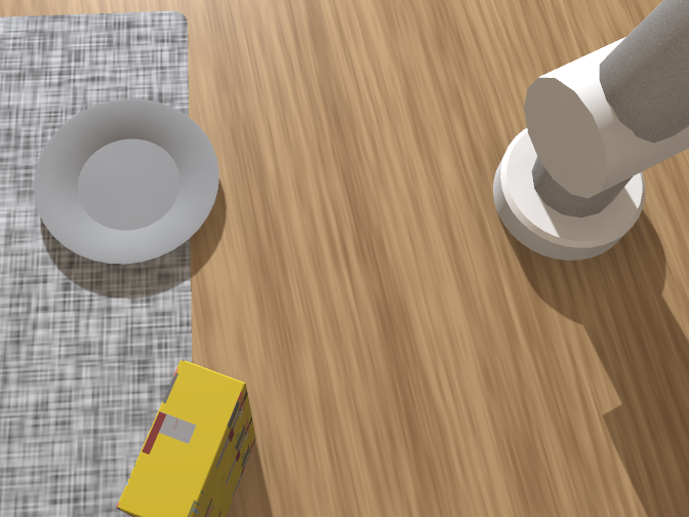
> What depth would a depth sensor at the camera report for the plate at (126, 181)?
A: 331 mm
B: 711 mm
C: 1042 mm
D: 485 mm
B
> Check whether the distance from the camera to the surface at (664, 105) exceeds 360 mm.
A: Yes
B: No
A
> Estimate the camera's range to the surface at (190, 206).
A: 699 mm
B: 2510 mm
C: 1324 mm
A
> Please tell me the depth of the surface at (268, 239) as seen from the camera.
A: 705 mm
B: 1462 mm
A
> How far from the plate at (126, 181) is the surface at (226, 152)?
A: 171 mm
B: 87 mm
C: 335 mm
B
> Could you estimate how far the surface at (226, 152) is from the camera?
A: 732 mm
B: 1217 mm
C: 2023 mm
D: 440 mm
A
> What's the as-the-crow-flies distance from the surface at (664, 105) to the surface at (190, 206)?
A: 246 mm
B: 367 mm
B
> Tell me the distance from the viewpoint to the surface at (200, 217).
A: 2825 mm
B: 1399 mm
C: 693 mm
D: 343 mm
C
